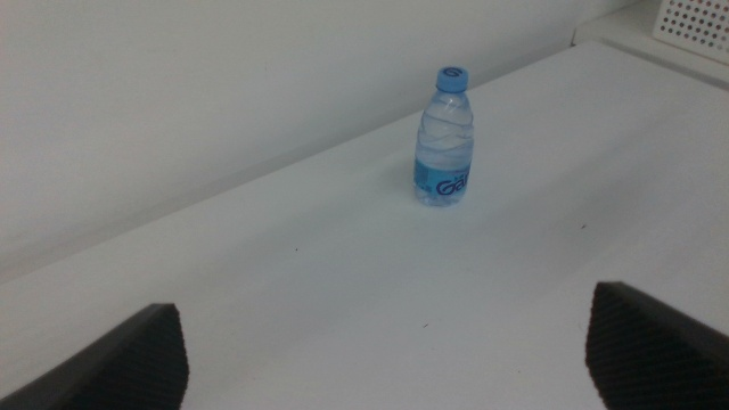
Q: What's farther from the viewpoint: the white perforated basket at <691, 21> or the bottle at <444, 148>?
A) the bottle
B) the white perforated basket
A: B)
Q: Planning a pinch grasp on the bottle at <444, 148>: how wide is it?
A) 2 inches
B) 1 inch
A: A)
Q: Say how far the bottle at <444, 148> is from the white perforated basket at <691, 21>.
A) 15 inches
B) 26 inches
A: B)
